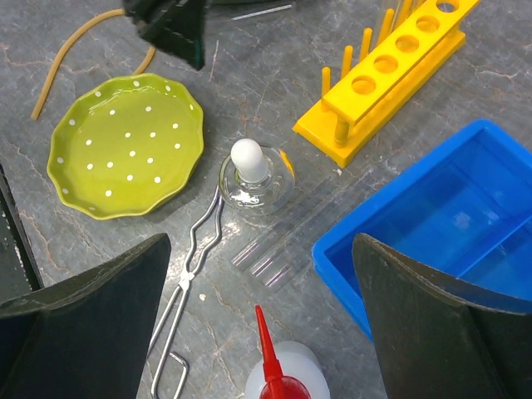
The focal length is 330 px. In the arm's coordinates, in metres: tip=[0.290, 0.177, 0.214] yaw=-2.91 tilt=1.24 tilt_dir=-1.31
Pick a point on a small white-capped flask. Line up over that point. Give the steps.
Small white-capped flask: pixel (248, 170)
Going straight down, the gripper lands at: (279, 290)
Error right in the picture ≈ -0.020 m
Error up in the picture ≈ 0.092 m
Picture right, in the arm's axes = (cos(yaw), sin(yaw)) = (cos(-2.91), sin(-2.91)) = (-0.973, -0.230)
Picture up, in the arm's axes = (-sin(yaw), cos(yaw)) = (0.230, -0.973)
Move = error right · picture right + error up · picture up = -0.020 · (-0.973, -0.230) + 0.092 · (0.230, -0.973) = (0.041, -0.085) m
Goal = tip + move = (0.290, 0.177) + (0.041, -0.085) = (0.331, 0.092) m
Length of the move = √(0.041² + (-0.085)²) = 0.094 m
Lined up before the move (within 0.02 m)? 0.094 ≥ 0.02, so no
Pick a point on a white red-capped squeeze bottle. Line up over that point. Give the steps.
White red-capped squeeze bottle: pixel (283, 378)
Going straight down, the gripper lands at: (279, 290)
Error right in the picture ≈ 0.006 m
Error up in the picture ≈ -0.065 m
Picture right, in the arm's axes = (cos(yaw), sin(yaw)) = (cos(-2.91), sin(-2.91)) = (-0.973, -0.230)
Picture up, in the arm's axes = (-sin(yaw), cos(yaw)) = (0.230, -0.973)
Move = error right · picture right + error up · picture up = 0.006 · (-0.973, -0.230) + (-0.065) · (0.230, -0.973) = (-0.021, 0.062) m
Goal = tip + move = (0.290, 0.177) + (-0.021, 0.062) = (0.269, 0.239) m
Length of the move = √((-0.021)² + 0.062²) = 0.065 m
Lined up before the move (within 0.02 m)? 0.065 ≥ 0.02, so no
